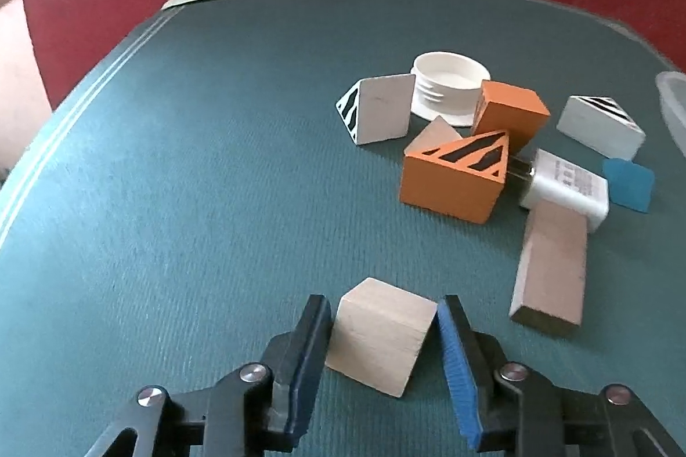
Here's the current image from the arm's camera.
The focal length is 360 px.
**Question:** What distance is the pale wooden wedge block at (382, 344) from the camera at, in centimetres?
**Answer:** 10.9

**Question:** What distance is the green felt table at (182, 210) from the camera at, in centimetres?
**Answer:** 15.4

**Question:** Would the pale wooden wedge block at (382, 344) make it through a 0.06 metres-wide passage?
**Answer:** yes

